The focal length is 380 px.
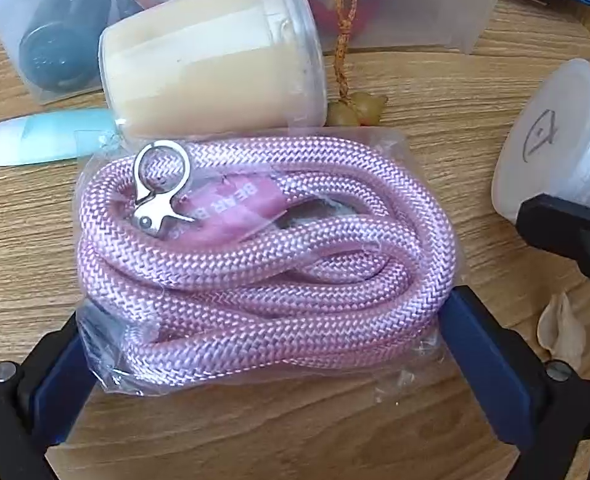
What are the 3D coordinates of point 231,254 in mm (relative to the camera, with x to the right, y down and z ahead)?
(-17, 4, 99)

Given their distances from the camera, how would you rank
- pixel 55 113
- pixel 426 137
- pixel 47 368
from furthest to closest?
pixel 426 137 → pixel 55 113 → pixel 47 368

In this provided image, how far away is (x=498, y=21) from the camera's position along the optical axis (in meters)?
0.23

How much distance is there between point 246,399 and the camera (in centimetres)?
11.0

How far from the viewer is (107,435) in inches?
3.87

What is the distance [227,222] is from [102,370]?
5.4 centimetres

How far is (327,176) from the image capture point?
0.11m

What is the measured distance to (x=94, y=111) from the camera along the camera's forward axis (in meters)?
0.13

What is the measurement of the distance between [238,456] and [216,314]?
48mm

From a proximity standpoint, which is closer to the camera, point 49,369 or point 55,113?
point 49,369

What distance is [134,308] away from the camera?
9.0 cm

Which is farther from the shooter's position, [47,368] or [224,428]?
[224,428]

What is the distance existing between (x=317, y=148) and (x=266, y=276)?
41 millimetres

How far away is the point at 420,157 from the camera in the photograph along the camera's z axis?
15.8 centimetres

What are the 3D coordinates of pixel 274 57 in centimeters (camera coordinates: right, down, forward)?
(-0.6, -5.2, 9.9)

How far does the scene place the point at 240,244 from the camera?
0.10 meters

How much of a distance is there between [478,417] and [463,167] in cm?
10.7
